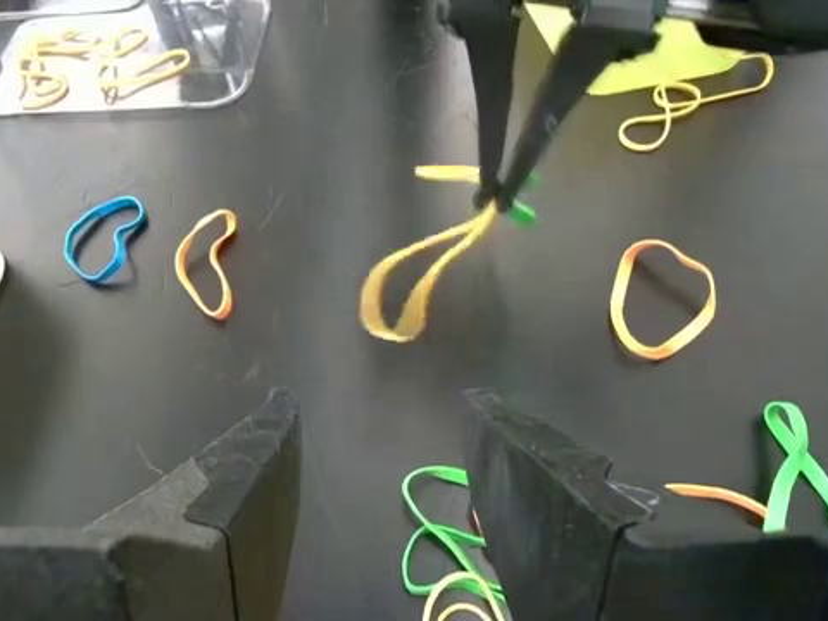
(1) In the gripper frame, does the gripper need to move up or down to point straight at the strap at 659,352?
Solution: down
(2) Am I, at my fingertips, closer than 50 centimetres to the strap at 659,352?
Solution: yes
